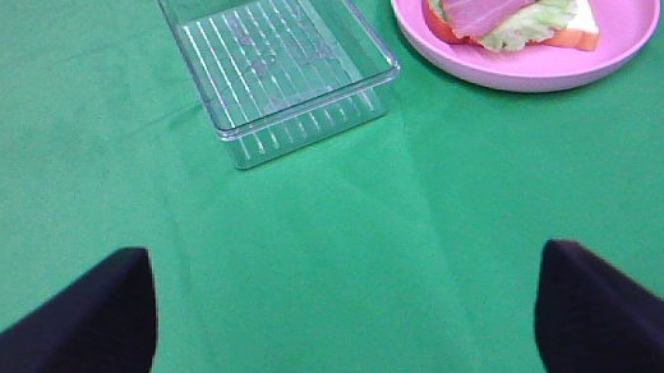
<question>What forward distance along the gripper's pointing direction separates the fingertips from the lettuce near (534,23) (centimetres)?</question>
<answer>38.4</answer>
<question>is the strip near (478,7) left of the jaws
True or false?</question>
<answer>False.</answer>
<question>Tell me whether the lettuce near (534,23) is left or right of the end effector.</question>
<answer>right</answer>
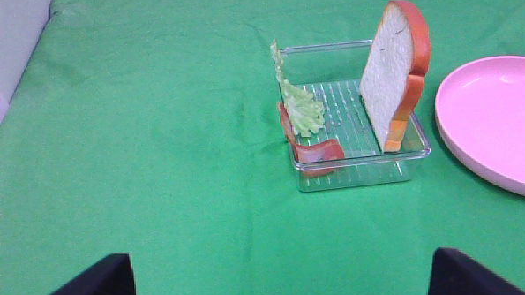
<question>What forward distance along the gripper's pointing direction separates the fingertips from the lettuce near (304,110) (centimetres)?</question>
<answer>39.7</answer>
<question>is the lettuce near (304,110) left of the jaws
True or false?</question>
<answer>False.</answer>
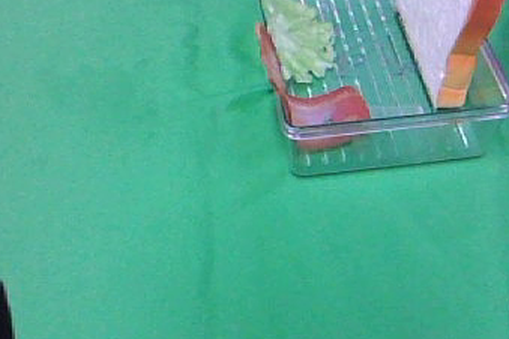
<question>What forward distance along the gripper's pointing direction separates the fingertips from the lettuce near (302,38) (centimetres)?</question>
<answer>39.7</answer>
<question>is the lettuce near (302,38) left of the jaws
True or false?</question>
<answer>False.</answer>
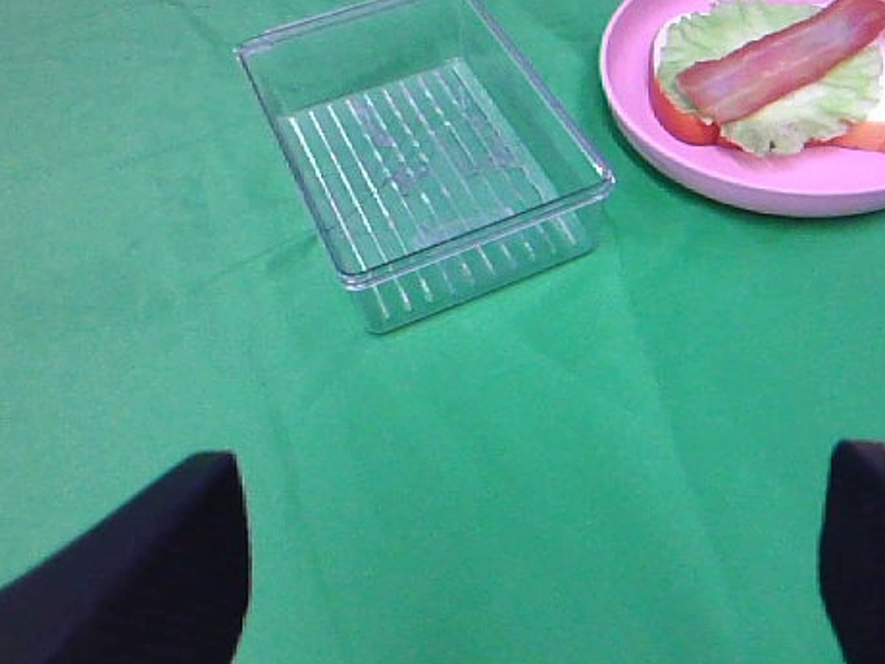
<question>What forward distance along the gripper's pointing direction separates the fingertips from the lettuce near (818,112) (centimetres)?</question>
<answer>38.4</answer>
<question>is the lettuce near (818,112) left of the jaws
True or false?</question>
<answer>False.</answer>
